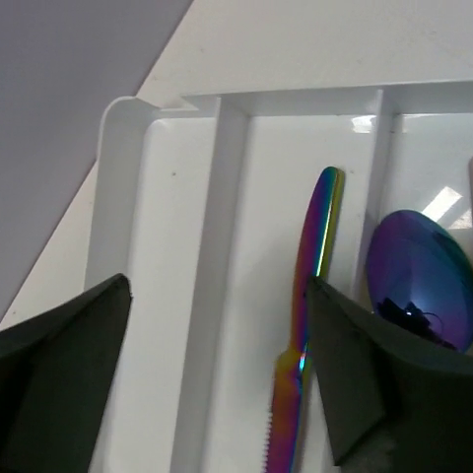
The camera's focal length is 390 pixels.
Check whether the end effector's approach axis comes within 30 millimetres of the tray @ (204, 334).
Nope.
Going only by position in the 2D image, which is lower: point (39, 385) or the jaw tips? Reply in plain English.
In the 2D image, point (39, 385) appears lower than the jaw tips.
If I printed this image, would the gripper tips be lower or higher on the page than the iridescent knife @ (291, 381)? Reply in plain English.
In the image, the gripper tips appear higher than the iridescent knife @ (291, 381).
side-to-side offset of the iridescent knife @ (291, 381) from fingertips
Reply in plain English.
The left/right gap between the gripper fingers and the iridescent knife @ (291, 381) measures 35 millimetres to the right.
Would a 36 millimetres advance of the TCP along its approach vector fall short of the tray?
Nope.
